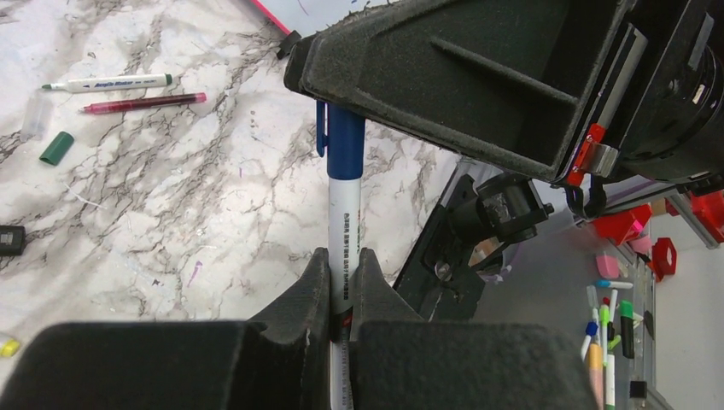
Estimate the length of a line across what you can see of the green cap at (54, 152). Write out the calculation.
True span ≈ 3.2 cm
Edge pixels: (47, 163), (69, 134)
Apparent span = √((69 - 47)² + (163 - 134)²) = 36 px
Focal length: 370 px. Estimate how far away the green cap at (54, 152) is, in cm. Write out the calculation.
Distance = focal length × true span / apparent span = 370 × 3.2 / 36 = 32.9 cm
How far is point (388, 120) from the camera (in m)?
0.100
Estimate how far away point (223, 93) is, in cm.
43.8
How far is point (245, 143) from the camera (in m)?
0.432
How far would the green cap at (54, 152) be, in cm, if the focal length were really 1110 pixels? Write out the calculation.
Distance = focal length × true span / apparent span = 1110 × 3.2 / 36 = 98.7 cm
